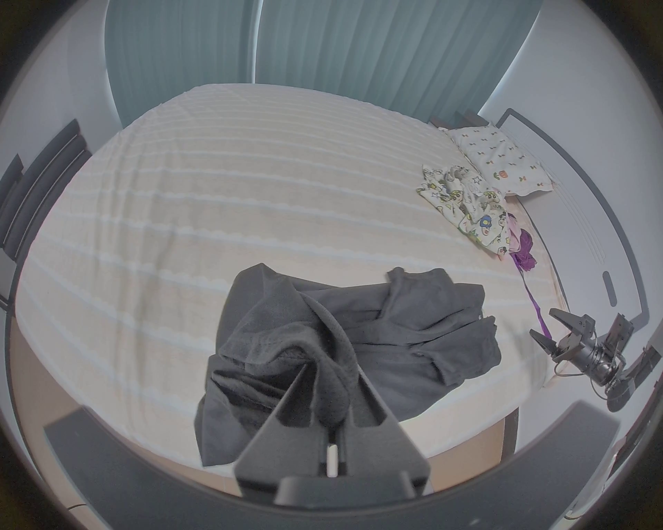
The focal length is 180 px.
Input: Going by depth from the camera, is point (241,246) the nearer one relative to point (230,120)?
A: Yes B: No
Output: A
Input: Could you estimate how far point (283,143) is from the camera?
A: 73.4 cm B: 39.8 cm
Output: B
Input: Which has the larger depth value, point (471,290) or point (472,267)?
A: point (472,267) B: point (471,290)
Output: A
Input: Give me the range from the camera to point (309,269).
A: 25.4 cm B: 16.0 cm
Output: A
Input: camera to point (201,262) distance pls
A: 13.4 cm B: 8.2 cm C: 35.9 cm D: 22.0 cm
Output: D
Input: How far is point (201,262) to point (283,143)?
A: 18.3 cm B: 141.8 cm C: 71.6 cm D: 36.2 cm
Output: D
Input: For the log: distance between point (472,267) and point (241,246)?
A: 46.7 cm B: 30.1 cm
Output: A
